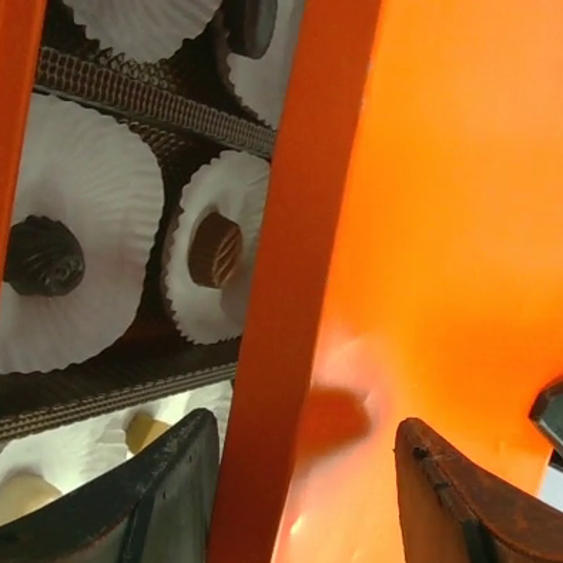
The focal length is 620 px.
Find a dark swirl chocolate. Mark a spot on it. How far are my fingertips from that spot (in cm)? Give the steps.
Where the fingertips would meet: pixel (304, 420), depth ≈ 14.9 cm
Dark swirl chocolate: pixel (44, 260), depth ≈ 20.7 cm
Ahead = object depth − fingertip depth = 20.7 − 14.9 = 5.8 cm
Right of the fingertips ≈ -8.8 cm
Down from the fingertips ≈ -4.7 cm
Straight-line distance = √(ahead² + right² + down²) = √(5.8² + (-8.8)² + (-4.7)²) = 11.5 cm
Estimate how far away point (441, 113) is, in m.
0.14
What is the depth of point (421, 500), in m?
0.11
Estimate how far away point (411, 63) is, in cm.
12.3
